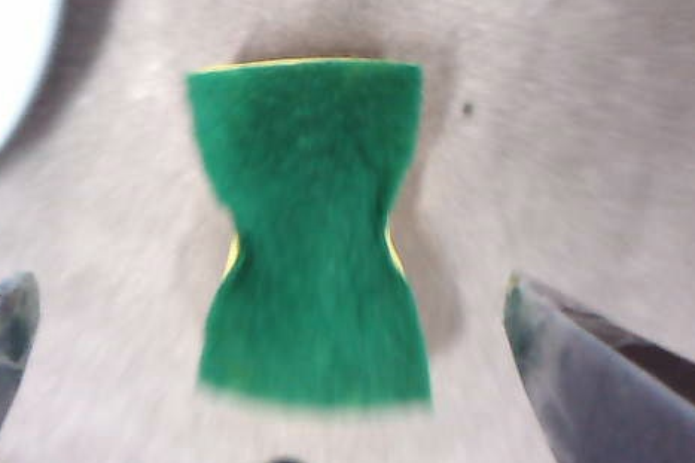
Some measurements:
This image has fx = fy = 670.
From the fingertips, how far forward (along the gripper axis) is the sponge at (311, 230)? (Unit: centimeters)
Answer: Approx. 6.1 cm.
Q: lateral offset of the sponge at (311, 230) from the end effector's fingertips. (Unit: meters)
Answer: 0.011 m right.
